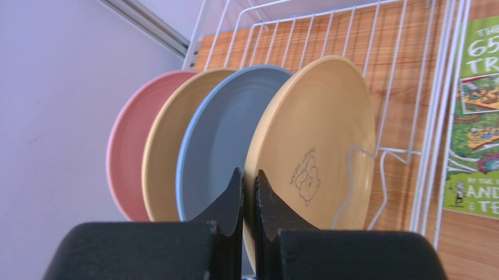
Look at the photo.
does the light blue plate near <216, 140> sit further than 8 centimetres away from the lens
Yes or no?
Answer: Yes
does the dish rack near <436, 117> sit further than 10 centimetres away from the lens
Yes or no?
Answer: Yes
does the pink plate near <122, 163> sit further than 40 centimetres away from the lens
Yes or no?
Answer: No
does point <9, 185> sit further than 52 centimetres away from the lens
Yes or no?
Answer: No
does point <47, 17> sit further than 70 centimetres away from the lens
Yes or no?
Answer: No
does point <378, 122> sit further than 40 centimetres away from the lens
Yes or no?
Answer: No
